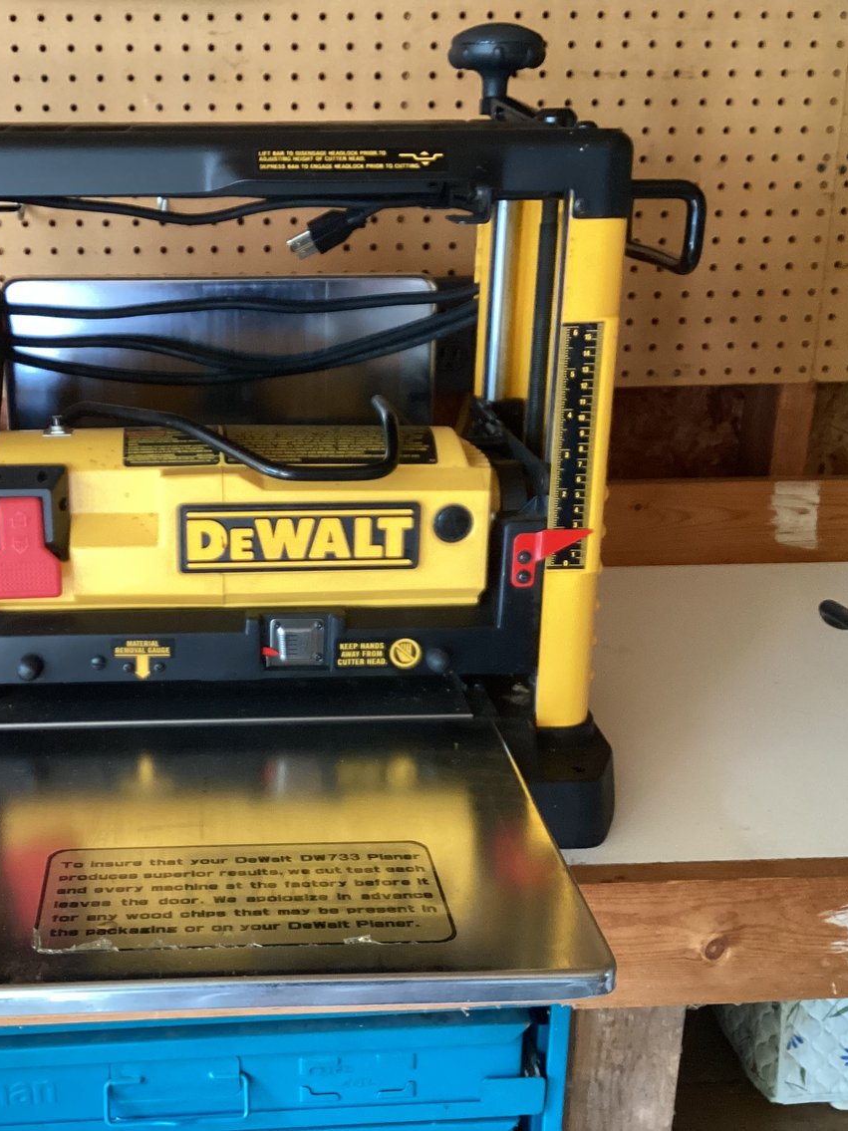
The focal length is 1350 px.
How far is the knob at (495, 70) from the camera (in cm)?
82.5
